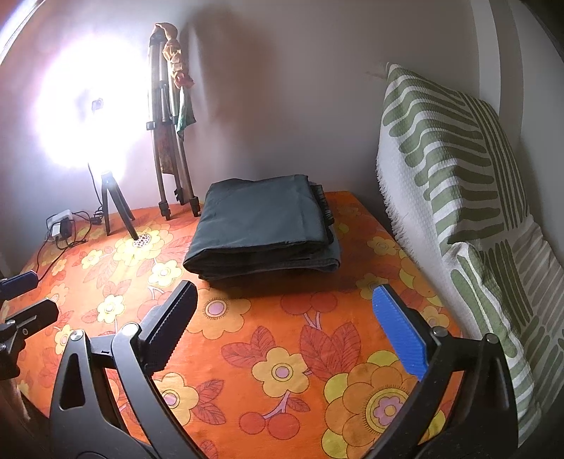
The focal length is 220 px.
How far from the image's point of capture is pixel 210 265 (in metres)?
0.324

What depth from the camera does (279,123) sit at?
53.6 cm

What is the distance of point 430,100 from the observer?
39.3 centimetres

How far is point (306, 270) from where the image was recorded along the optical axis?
38.0 cm

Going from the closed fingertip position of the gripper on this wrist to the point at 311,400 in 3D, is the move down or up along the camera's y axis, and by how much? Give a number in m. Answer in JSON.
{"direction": "down", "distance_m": 0.172}

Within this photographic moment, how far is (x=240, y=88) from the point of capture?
1.543 feet

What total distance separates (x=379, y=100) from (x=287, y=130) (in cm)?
29.2

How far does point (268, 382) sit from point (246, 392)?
3.0 centimetres

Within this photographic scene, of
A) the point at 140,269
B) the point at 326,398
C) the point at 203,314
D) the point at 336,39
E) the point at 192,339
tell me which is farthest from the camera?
the point at 336,39

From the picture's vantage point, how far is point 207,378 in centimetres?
20.9

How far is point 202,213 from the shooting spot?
44.5 cm

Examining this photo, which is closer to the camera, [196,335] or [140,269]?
[196,335]

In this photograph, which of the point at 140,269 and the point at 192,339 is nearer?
the point at 192,339

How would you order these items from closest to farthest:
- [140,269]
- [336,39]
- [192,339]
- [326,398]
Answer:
[326,398], [192,339], [140,269], [336,39]

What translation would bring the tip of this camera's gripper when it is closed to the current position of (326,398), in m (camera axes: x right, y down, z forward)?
(0.051, 0.171, 0.061)

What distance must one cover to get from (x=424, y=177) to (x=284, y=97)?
1.318 feet

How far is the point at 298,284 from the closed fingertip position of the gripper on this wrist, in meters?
0.236

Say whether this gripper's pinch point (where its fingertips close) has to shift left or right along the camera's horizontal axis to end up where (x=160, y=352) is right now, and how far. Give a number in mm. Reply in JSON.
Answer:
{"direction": "left", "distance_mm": 49}

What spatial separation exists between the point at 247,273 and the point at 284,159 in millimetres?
364

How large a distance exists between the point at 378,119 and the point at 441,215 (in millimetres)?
345

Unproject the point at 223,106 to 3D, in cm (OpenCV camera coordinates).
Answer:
(-15.4, -30.0, 49.1)

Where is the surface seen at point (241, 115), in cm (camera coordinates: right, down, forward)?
(-10.8, -27.9, 51.1)

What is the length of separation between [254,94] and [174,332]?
0.556m

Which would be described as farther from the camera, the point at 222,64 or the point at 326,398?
the point at 222,64

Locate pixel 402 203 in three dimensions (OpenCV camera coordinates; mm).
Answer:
(290, -47, 468)

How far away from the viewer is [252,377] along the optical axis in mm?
218

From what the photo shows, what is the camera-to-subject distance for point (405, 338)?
0.067 meters
